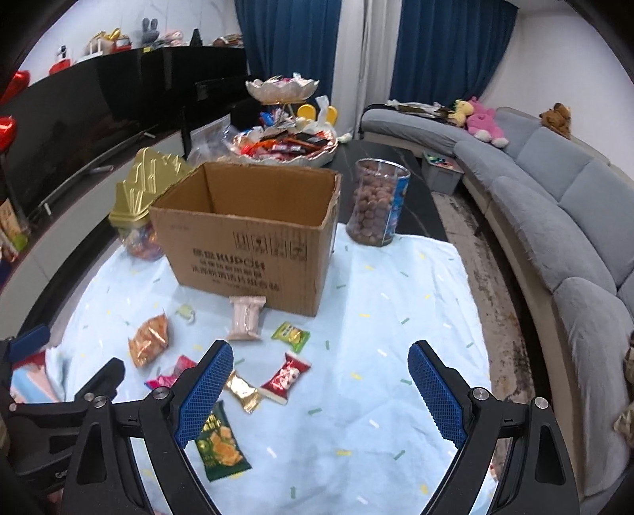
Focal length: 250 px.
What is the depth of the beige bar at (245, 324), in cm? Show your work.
Real size ≈ 5.9 cm
Edges: (244, 341), (247, 295)
Size in the image = √((247 - 244)² + (341 - 295)²) = 46 px
Depth = focal length × real size / size in the image = 250 × 5.9 / 46 = 32.1 cm
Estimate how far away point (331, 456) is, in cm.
20.7
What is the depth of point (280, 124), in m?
0.847
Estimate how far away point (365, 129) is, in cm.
163.7
